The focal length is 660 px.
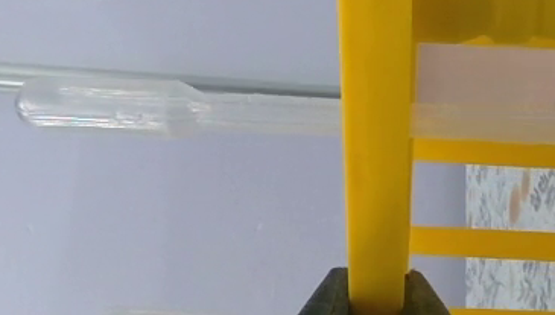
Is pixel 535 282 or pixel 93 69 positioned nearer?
pixel 535 282

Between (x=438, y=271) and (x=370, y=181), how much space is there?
778 millimetres

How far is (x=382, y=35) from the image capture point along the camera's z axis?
93 millimetres

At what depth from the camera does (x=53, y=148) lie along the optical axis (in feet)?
3.186

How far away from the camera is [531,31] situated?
96mm

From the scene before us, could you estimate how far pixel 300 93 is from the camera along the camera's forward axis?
95.5cm

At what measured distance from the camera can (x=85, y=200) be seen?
0.936 meters

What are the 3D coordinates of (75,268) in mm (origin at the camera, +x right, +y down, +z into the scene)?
(-260, 147, 900)

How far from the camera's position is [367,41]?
9.4 cm

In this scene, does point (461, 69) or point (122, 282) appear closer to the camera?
point (461, 69)

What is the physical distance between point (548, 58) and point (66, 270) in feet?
2.437

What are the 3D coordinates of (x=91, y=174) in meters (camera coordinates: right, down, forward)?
(-0.249, 0.025, 0.950)

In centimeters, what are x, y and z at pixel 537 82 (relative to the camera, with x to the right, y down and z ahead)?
(13.4, -3.9, 32.7)

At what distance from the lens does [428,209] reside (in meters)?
0.887

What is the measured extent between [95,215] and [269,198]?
9.21 inches

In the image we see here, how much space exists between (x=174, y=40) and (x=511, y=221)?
0.497 metres

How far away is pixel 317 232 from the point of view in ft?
2.914

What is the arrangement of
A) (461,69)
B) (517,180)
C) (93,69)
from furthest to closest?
(93,69), (517,180), (461,69)

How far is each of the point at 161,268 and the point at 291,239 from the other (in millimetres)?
172

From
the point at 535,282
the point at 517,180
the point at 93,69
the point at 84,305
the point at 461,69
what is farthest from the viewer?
the point at 93,69

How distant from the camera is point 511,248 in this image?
185 millimetres

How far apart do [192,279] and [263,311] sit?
0.104m
